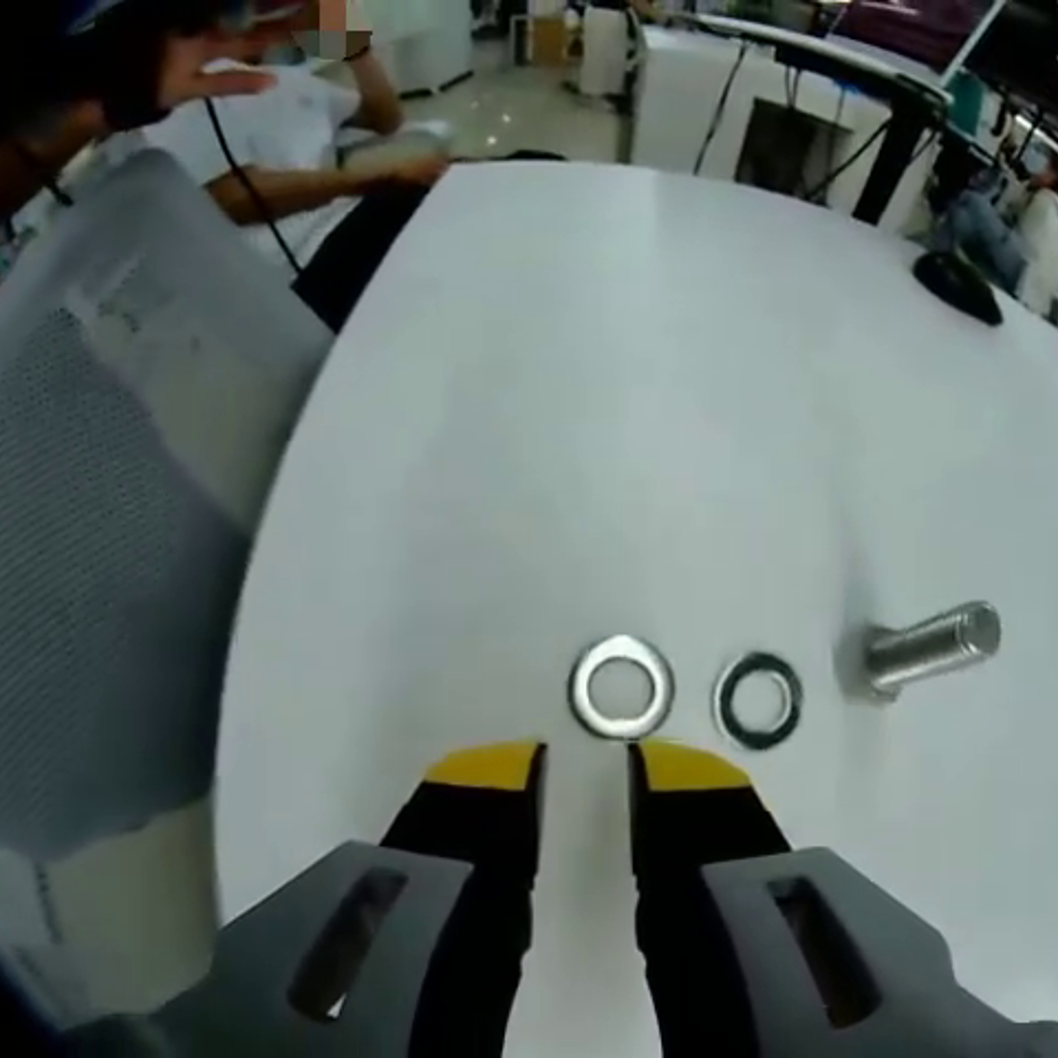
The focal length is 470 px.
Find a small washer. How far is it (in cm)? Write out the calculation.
Position in the image: (620, 649)
Edge pixels: (569, 687), (673, 687)
Apparent size = 673 - 569 = 104 px
Actual size ≈ 3.5 cm
Distance = focal length * actual size / apparent size = 470 * 3.5 / 104 = 15.8 cm
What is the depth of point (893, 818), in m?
0.13
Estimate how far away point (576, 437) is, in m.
0.19
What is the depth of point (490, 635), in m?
0.16
